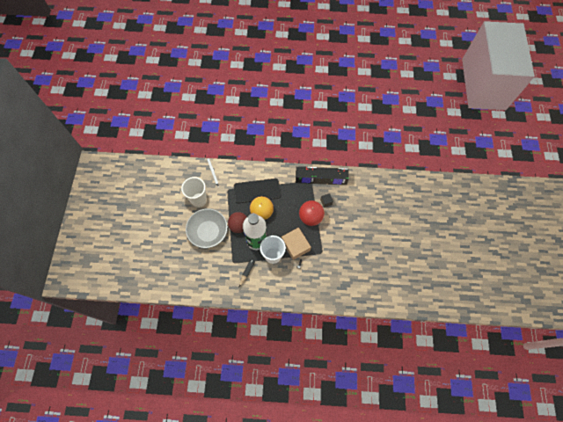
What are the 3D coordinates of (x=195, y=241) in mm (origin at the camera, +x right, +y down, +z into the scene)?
(-272, 96, 1313)

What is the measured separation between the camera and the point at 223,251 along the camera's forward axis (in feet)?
4.33

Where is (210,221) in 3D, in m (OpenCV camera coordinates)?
(-0.231, 0.033, 1.354)

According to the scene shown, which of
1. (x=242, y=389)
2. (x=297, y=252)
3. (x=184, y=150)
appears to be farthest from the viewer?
(x=184, y=150)

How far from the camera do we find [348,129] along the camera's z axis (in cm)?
223.0

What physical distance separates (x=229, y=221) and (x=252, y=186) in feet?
0.53

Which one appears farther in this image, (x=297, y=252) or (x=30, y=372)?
(x=30, y=372)

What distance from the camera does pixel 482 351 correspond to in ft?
5.95

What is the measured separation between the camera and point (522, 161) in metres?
2.17

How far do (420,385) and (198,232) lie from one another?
3.835 ft

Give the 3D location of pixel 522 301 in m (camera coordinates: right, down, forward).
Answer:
(0.737, 0.276, 1.271)

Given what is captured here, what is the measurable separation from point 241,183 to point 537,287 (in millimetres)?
994

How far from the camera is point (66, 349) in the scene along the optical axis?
1799mm

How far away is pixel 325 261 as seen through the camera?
131.1 centimetres

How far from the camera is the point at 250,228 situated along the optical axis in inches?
46.31

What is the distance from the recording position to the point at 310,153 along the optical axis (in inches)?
85.58

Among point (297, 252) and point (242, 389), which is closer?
point (297, 252)

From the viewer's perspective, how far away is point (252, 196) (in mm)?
1381

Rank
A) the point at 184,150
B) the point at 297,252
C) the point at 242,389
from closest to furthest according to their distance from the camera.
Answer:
the point at 297,252
the point at 242,389
the point at 184,150

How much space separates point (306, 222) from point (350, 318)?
0.74m

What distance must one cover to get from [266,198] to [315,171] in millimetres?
188

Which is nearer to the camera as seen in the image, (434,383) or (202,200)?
(202,200)

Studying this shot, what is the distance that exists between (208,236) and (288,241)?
0.854 feet
